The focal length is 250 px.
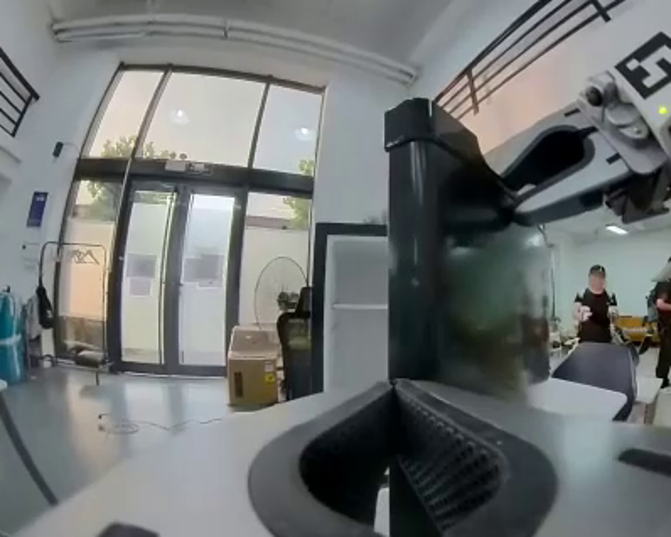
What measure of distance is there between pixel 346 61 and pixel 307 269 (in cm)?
343.3

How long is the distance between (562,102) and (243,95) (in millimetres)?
4310

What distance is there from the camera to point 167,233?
10.643ft

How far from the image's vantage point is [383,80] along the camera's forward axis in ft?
12.791

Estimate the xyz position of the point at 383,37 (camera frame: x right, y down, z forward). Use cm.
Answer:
(62.8, -398.1, 340.9)

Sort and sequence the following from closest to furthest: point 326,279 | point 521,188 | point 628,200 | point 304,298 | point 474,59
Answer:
point 628,200 → point 521,188 → point 326,279 → point 304,298 → point 474,59

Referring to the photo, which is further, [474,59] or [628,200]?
[474,59]

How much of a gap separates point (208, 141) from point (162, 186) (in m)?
0.919

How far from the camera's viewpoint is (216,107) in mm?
3546

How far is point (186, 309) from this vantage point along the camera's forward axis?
325.1 centimetres

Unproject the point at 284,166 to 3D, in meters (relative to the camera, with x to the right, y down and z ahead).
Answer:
(-0.801, -1.506, 3.698)

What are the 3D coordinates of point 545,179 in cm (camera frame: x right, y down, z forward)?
(20.3, -8.9, 18.8)

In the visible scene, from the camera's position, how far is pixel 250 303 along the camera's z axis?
344.2cm

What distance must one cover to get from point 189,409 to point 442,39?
5741mm

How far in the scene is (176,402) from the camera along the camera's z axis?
7.857 feet

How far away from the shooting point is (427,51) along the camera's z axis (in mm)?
3140

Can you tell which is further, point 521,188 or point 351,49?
point 351,49

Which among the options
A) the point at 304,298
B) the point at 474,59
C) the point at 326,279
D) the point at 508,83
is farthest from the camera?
the point at 474,59

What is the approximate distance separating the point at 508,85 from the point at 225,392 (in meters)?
4.432

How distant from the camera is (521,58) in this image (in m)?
1.527

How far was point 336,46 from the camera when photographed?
3288mm

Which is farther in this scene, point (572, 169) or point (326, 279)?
point (326, 279)

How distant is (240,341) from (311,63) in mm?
4253
